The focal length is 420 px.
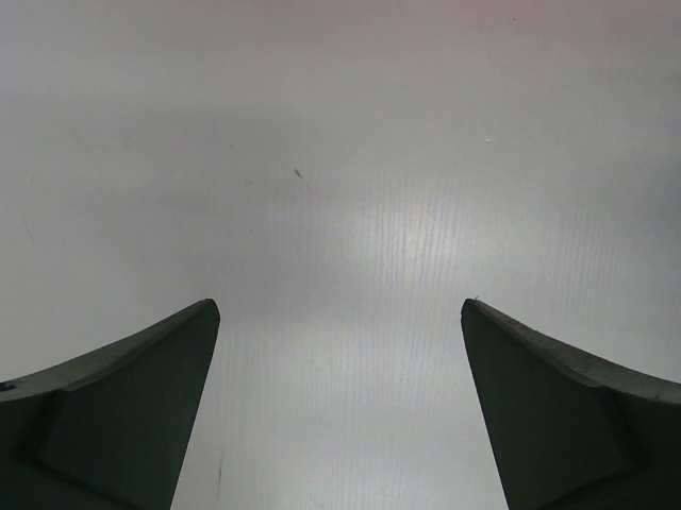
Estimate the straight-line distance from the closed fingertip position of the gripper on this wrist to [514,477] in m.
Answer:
0.074

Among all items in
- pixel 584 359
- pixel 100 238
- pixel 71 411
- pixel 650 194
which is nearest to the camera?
pixel 71 411

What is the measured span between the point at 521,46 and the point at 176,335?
11.54 inches

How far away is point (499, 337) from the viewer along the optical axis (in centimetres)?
11.6

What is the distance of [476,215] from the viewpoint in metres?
0.297

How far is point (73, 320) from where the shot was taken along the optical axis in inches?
11.31

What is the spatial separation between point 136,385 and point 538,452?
9.1 centimetres

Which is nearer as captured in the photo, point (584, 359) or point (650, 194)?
point (584, 359)

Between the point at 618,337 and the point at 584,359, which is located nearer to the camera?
the point at 584,359

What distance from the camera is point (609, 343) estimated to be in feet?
1.046

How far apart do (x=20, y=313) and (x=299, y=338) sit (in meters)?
0.192

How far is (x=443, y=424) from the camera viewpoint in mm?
318

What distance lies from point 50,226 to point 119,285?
5.9cm

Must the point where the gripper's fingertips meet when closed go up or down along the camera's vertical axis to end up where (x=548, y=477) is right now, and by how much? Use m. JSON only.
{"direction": "down", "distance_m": 0.029}

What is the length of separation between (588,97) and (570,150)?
38mm

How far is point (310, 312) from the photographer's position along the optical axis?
0.298m

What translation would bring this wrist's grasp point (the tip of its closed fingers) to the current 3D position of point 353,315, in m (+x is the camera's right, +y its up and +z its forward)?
(0.010, -0.021, 0.151)

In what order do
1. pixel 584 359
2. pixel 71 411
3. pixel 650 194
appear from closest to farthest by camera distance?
pixel 71 411, pixel 584 359, pixel 650 194

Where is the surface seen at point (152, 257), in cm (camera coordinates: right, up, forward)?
(-13.1, 0.3, 28.5)

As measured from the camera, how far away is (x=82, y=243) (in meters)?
0.281

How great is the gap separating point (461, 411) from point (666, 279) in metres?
0.186

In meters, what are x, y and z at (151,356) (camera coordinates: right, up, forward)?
(-0.046, -0.023, 0.099)

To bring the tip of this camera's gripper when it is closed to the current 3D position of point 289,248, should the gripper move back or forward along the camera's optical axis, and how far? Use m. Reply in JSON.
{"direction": "forward", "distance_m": 0.142}

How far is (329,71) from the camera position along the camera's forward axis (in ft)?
0.910

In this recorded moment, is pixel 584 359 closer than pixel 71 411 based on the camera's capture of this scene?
No

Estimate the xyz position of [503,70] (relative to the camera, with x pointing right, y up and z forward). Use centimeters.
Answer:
(11.1, 13.2, 28.5)

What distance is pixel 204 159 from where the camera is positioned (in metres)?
0.279
